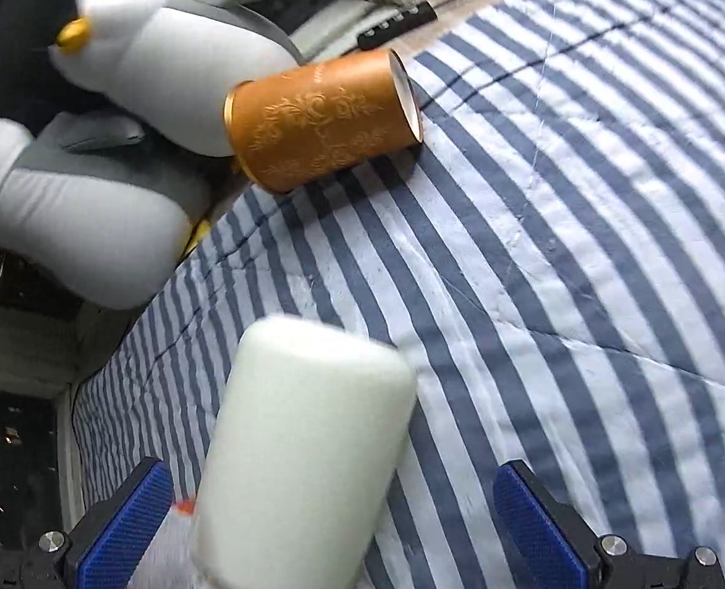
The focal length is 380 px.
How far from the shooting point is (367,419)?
121 millimetres

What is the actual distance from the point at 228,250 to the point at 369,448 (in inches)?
7.64

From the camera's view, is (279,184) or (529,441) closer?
(529,441)

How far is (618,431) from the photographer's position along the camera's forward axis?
10.8cm

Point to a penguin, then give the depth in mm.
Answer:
(182, 46), 197 mm

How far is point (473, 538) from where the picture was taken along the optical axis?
0.407 ft

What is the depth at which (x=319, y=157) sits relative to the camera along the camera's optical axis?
0.600 ft

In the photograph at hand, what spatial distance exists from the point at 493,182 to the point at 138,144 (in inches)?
11.00

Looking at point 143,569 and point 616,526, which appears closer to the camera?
point 616,526

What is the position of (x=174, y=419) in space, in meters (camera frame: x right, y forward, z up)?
(-0.149, 0.264, -0.096)

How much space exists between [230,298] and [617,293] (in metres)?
0.23

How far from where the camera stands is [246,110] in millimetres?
172

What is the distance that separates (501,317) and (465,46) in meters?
0.17

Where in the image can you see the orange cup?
(324, 123)

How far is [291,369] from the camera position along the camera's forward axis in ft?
0.39

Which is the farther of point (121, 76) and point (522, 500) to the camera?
point (121, 76)

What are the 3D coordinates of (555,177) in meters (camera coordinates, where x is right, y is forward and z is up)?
(0.085, 0.148, 0.054)

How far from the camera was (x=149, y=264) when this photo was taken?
0.30 m

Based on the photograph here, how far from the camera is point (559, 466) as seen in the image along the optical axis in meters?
0.12
